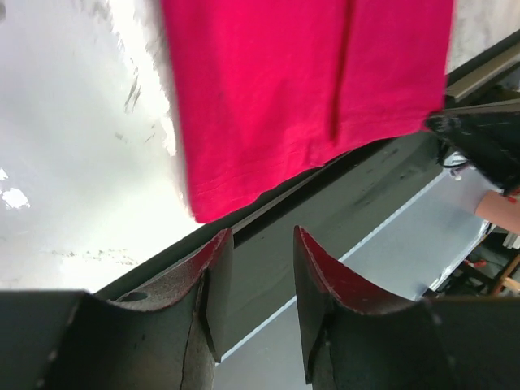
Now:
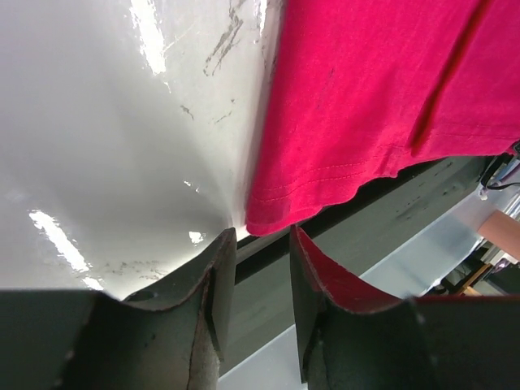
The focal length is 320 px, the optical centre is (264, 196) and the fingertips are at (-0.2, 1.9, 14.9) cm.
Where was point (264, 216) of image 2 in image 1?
[202, 206]
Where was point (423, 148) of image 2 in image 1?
[340, 138]
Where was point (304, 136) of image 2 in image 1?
[214, 143]
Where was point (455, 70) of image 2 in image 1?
[345, 73]
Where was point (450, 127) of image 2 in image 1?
[361, 118]
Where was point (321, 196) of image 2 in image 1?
[249, 186]
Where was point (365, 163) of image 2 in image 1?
[279, 157]
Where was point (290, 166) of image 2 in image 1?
[209, 166]
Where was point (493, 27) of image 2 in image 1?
[368, 36]
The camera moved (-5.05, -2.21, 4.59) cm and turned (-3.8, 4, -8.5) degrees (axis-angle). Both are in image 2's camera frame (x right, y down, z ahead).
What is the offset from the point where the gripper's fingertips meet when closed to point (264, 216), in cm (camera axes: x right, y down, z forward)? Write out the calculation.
Match in image 1: (202, 206)
Lens distortion: small
With the camera's turn undone = (202, 206) rotated by (3.8, -4, 8.5) degrees = (179, 174)
Shift in x = 179 − 264 = -85 px
Pixels from centre = 179 − 264 = -85 px
Depth = (focal length × move right − pixels from centre × move ahead) / shift = (320 × (-5.05) − (-85) × 4.59) / (-85) = (-1616 − (-390.15)) / (-85) = -1225.85 / (-85) = 14.4 cm
Right of the camera = (x − centre x) × depth / focal length = (264 − 264) × 14.4 / 320 = 0.0 cm
Down from the camera = (y − centre y) × depth / focal length = (216 − 196) × 14.4 / 320 = 0.9 cm
Offset = (right, down, depth) − fingertips = (0.0, 0.9, 14.4) − (-0.2, 1.9, 14.9) = (0.2, -1.0, -0.5) cm
If I closed now, would that point be between the fingertips? yes
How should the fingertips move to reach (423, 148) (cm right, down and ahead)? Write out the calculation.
Match in image 1: (340, 138)
Lens distortion: small
With the camera's turn undone = (340, 138) rotated by (3.8, -4, 8.5) degrees = (327, 127)
Shift in x = 327 − 423 = -96 px
Pixels from centre = 327 − 264 = 63 px
Depth = (focal length × move right − pixels from centre × move ahead) / shift = (320 × (-5.05) − 63 × 4.59) / (-96) = (-1616 − 289.17) / (-96) = -1905.17 / (-96) = 19.8 cm
Right of the camera = (x − centre x) × depth / focal length = (423 − 264) × 19.8 / 320 = 9.8 cm
Down from the camera = (y − centre y) × depth / focal length = (148 − 196) × 19.8 / 320 = -3.0 cm
Offset = (right, down, depth) − fingertips = (9.8, -3.0, 19.8) − (-0.2, 1.9, 14.9) = (10.0, -4.9, 4.9) cm
If I closed now, would that point be between the fingertips? no
